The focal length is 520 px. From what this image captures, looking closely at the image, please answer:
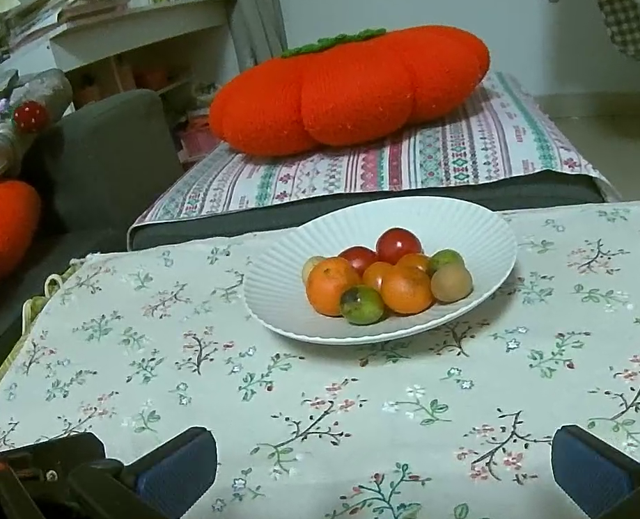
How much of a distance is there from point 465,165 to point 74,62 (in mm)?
1116

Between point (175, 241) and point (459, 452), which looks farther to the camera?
point (175, 241)

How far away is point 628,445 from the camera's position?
0.230 meters

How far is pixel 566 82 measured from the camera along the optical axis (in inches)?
68.26

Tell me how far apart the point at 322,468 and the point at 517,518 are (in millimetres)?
114

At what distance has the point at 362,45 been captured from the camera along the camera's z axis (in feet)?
1.880

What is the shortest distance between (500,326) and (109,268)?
16.74 inches

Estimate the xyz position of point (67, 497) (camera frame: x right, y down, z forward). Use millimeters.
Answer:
(-46, 40, 77)

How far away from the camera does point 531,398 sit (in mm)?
286

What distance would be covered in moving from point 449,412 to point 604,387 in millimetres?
98

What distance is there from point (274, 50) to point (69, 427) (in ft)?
6.054

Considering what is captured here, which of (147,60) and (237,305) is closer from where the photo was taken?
(237,305)

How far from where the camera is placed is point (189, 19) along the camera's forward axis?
1650mm

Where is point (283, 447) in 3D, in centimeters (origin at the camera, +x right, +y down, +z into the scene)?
(-2.4, 11.4, 30.2)

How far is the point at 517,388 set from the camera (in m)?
0.295

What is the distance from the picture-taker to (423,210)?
0.465 m

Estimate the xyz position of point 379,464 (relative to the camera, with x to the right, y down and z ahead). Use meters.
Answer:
(0.031, 0.112, 0.269)

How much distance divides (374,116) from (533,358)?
12.76 inches

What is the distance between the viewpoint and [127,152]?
0.729 metres

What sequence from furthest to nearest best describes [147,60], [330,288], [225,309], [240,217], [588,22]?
[147,60] → [588,22] → [240,217] → [225,309] → [330,288]

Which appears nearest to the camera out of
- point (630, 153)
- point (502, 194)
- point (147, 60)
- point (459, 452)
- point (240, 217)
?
point (459, 452)

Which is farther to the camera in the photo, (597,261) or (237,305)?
(237,305)

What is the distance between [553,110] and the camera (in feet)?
5.884
